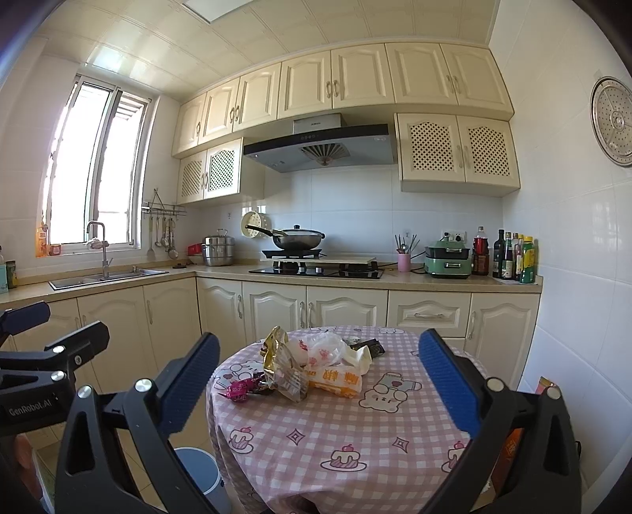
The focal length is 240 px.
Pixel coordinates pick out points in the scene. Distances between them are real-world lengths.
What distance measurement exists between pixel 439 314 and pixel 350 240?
881 mm

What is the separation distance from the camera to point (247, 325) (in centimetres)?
140.8

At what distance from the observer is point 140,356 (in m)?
1.05

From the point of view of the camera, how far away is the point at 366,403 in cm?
36.0

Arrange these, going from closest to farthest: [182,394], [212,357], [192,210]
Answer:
[182,394] < [212,357] < [192,210]

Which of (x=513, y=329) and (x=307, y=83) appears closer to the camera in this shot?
(x=513, y=329)

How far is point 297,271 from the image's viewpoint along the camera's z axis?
146.1 centimetres

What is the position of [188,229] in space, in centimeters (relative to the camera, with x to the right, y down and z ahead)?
(-123.7, -33.0, 206.7)

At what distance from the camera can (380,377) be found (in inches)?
17.38

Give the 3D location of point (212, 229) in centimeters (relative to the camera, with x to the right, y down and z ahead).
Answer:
(-101.1, -33.1, 215.8)

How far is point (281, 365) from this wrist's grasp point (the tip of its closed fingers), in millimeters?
255

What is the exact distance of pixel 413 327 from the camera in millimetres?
1080

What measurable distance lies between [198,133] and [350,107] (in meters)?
1.28

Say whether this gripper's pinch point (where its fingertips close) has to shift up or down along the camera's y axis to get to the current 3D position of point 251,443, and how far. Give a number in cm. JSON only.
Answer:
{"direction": "down", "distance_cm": 20.7}

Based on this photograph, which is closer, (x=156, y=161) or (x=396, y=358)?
(x=396, y=358)

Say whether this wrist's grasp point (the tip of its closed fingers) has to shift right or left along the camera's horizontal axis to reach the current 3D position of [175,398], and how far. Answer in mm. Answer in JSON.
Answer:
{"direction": "left", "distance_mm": 55}

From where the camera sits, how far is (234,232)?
2074mm

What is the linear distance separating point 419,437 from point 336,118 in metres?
1.56

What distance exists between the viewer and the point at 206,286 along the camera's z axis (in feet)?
4.91

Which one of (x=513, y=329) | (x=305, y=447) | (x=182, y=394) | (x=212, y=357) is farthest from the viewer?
(x=513, y=329)

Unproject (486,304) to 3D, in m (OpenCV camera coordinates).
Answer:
(0.800, 0.190, 0.945)

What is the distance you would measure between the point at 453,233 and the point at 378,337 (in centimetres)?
120.4

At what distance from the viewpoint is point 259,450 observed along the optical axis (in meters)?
0.24

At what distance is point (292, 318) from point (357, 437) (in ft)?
3.41

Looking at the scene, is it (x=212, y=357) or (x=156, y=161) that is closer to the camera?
(x=212, y=357)

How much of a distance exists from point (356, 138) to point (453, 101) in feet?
2.14

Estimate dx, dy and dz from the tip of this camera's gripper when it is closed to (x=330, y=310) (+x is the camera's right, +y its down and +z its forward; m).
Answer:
(0.057, 0.198, 1.087)
